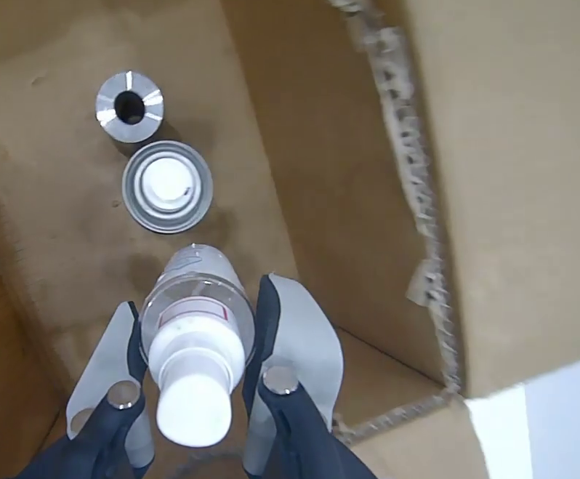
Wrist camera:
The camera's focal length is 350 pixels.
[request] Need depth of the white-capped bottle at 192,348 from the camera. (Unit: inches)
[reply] About 3.0 in from the camera.
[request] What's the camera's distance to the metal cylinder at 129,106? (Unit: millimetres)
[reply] Around 211 mm.
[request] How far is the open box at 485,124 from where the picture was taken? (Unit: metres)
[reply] It's roughly 0.157 m from the lens.
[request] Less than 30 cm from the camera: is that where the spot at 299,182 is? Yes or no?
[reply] Yes
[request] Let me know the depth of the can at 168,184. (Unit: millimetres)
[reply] About 163 mm from the camera.
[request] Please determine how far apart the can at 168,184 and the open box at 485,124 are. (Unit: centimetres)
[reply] About 13.4 cm, straight-line.
